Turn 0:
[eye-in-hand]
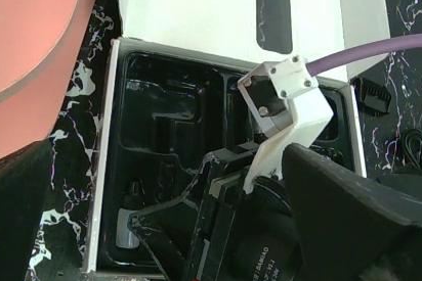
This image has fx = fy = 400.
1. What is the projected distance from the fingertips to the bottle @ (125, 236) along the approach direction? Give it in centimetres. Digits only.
4.3
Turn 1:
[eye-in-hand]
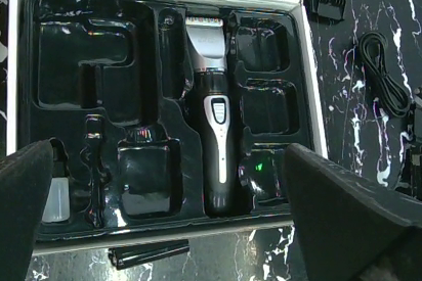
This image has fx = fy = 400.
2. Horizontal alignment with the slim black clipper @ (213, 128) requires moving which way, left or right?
right
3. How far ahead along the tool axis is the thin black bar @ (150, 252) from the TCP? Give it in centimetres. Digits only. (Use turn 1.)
4.2
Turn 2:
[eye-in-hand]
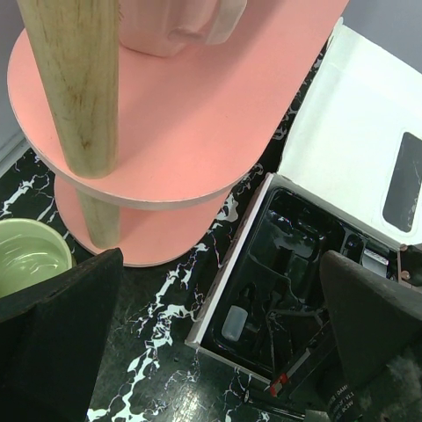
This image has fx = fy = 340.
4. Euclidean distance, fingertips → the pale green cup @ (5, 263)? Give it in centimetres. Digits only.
27.5
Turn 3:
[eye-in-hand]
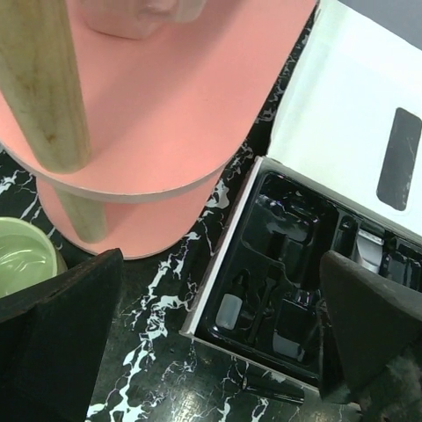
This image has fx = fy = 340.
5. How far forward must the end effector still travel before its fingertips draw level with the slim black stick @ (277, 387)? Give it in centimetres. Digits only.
1.5
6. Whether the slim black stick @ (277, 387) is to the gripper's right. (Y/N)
Y
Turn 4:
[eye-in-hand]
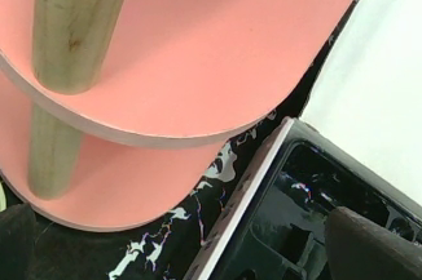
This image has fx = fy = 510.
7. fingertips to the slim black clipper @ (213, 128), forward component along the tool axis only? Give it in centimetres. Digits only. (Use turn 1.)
12.3
